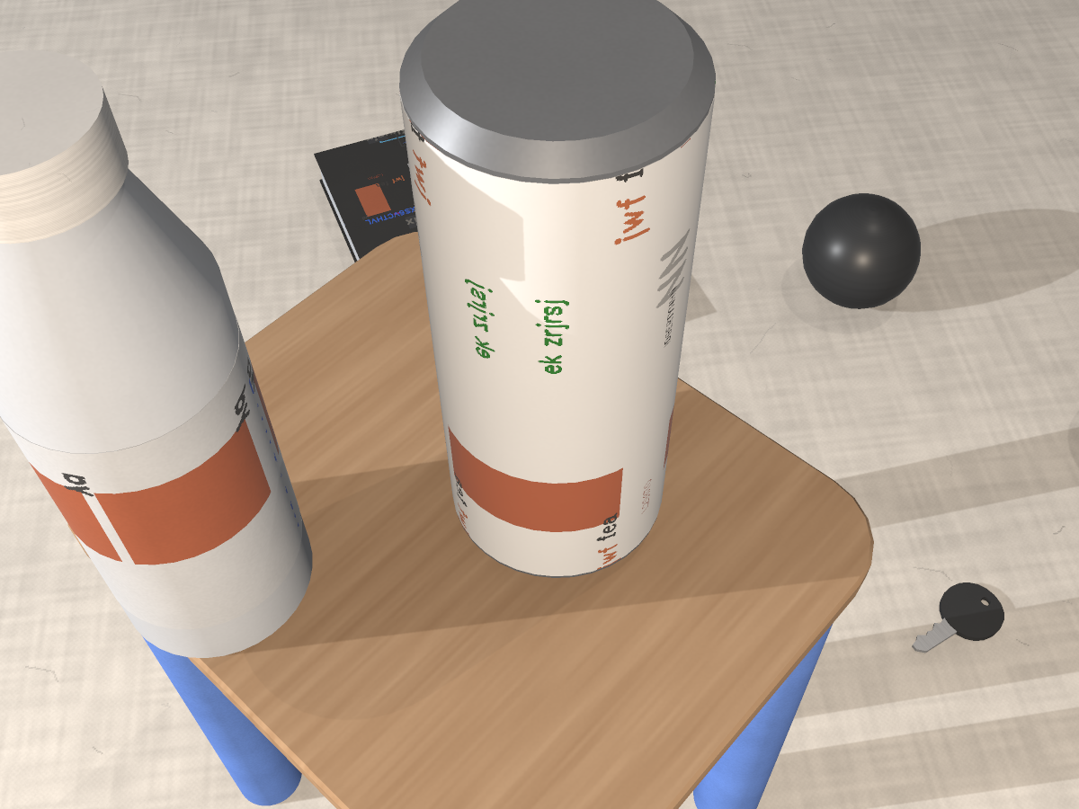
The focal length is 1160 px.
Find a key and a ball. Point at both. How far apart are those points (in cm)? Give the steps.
Key: at (964, 617), depth ≈ 49.5 cm
Ball: at (861, 251), depth ≈ 56.2 cm
Difference in the image plane ≈ 16.6 cm
Depth difference = 56.2 - 49.5 = 6.7 cm
Total distance = sqrt(difference in the image plane^2 + depth difference^2) = sqrt(16.6^2 + 6.7^2) = 17.9 cm
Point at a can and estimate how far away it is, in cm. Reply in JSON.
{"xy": [557, 262], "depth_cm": 19.3}
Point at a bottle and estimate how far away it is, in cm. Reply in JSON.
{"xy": [135, 378], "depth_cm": 19.6}
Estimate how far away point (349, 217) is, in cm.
62.3
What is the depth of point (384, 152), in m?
0.654
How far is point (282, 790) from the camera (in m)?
0.447
